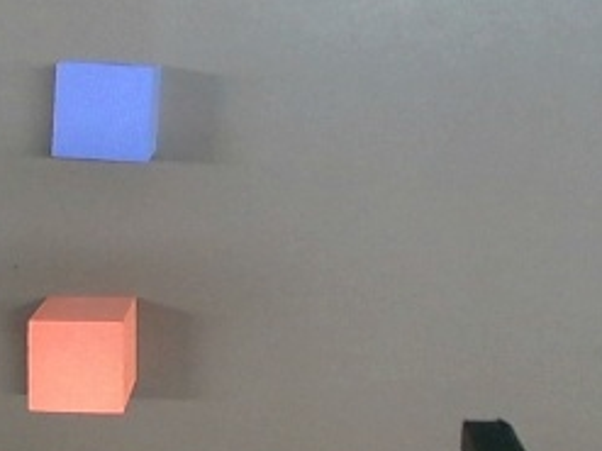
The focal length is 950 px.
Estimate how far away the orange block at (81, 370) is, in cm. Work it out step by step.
True size ≈ 7.4 cm
Edge pixels: (81, 298), (81, 413)
Apparent size = 413 - 298 = 115 px
Depth = focal length × true size / apparent size = 950 × 7.4 / 115 = 61.1 cm
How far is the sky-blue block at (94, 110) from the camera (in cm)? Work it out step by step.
True size ≈ 6.4 cm
Edge pixels: (54, 108), (156, 114)
Apparent size = √((156 - 54)² + (114 - 108)²) = 102 px
Depth = focal length × true size / apparent size = 950 × 6.4 / 102 = 59.6 cm
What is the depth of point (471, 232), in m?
0.653
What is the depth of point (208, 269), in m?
0.658
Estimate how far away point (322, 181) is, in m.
0.652
